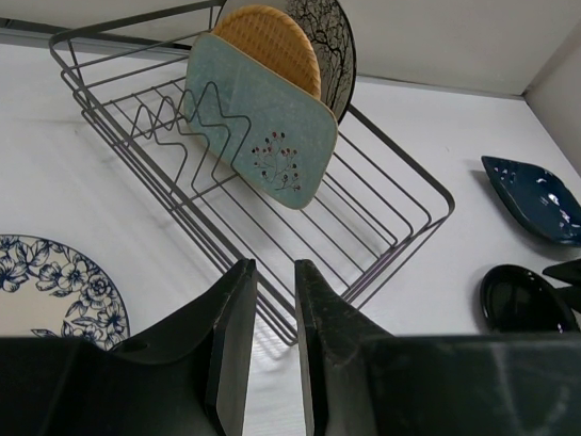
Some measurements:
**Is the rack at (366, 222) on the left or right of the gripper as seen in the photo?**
right

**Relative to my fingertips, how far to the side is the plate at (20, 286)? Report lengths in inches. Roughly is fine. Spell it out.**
left nine inches

